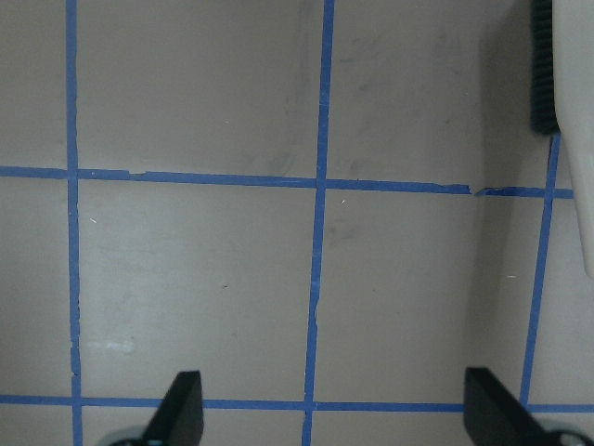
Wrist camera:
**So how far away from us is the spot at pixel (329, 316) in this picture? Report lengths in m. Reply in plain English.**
0.452m, roughly.

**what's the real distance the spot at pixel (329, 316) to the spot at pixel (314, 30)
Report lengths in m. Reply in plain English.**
Just about 0.288m.

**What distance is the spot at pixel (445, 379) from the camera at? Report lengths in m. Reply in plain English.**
I'd estimate 0.467m.

